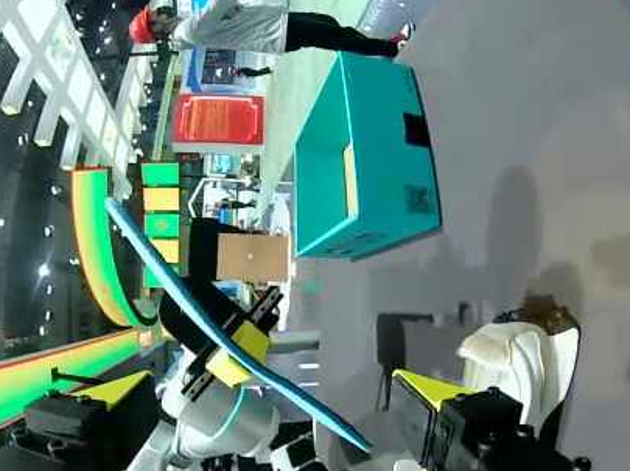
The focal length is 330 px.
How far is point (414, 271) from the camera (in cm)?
51.5
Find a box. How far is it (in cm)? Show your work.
Location: (251, 258)
Endpoints: (251, 282), (254, 235)
Size in pixels = √((254 − 251)² + (282 − 235)²) = 47 px
Physical size ≈ 74.8 cm
Depth = focal length × physical size ÷ size in pixels = 330 × 74.8 ÷ 47 = 525.2 cm
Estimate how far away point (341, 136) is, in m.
0.74
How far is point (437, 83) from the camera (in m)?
0.42
